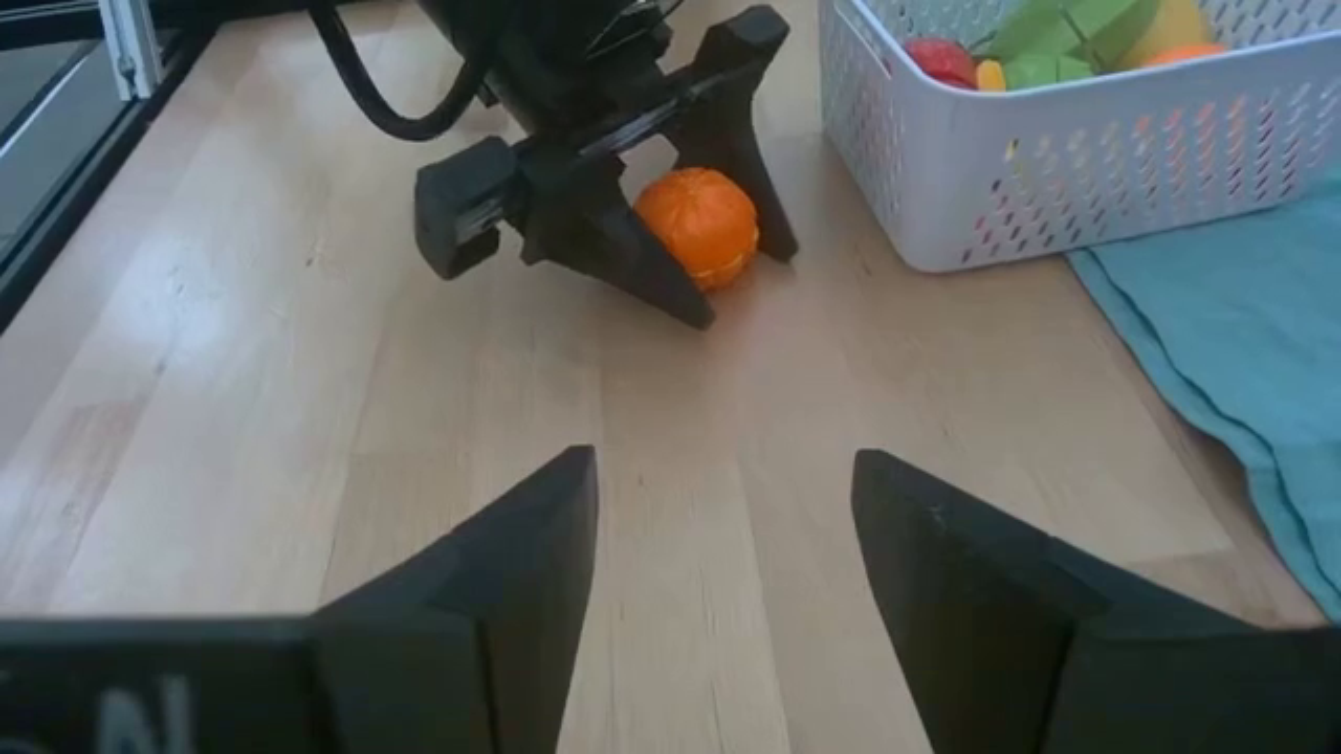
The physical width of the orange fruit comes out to 5.0 cm.
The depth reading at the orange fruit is 26.4 cm.
